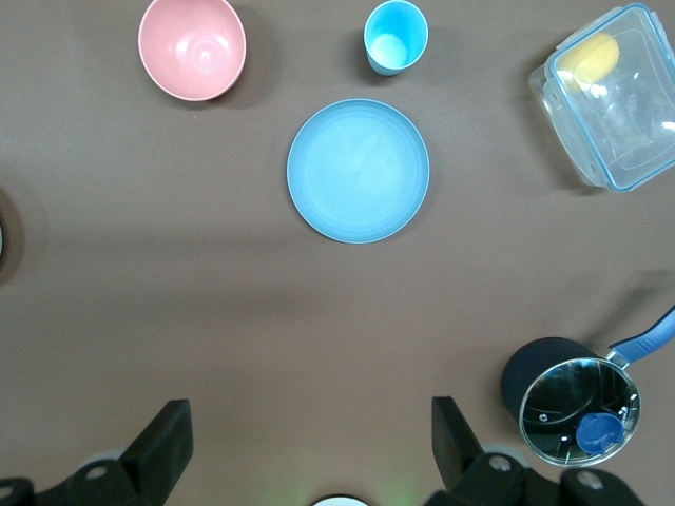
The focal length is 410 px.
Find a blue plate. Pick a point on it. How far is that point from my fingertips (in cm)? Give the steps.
Where the fingertips would meet: pixel (313, 403), depth ≈ 16.4 cm
Blue plate: pixel (359, 170), depth ≈ 59.1 cm
Ahead = object depth - fingertip depth = 59.1 - 16.4 = 42.7 cm
Right of the fingertips ≈ 3.8 cm
Down from the fingertips ≈ -18.2 cm
Distance = √(ahead² + right² + down²) = √(42.7² + 3.8² + (-18.2)²) = 46.6 cm
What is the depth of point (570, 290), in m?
0.62
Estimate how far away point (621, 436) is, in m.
0.54
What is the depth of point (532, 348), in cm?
62.8
